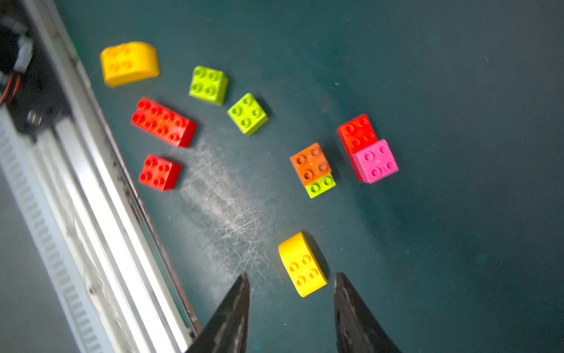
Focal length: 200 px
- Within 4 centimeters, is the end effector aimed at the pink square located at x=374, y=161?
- Nope
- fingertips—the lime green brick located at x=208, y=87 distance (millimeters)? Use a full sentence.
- The lime green brick located at x=208, y=87 lies roughly 218 millimeters from the fingertips.
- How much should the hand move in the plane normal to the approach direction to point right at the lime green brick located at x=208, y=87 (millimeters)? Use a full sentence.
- To line the gripper up with the lime green brick located at x=208, y=87 in its own frame, it should move 91 millimeters to the left and 69 millimeters up.
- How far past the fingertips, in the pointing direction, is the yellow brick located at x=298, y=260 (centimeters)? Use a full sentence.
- Along the tool axis, the yellow brick located at x=298, y=260 sits beyond the tool tip by 9.9 centimeters.
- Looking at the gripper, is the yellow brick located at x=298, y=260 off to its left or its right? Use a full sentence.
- Relative to the end effector, the yellow brick located at x=298, y=260 falls on the right.
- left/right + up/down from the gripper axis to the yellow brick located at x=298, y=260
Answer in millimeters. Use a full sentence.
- In the gripper frame, pointing the fingers straight at the yellow brick located at x=298, y=260 calls for a shift of 15 millimeters to the right and 96 millimeters down.
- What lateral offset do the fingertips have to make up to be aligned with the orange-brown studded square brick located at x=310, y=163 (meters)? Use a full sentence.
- Seen from the wrist camera, the orange-brown studded square brick located at x=310, y=163 is offset from the fingertips by 0.027 meters to the right.
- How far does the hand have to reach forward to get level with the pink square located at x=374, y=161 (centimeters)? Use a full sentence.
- Moving straight along its axis, the tool tip reaches the level of the pink square located at x=374, y=161 after 12.5 centimeters.
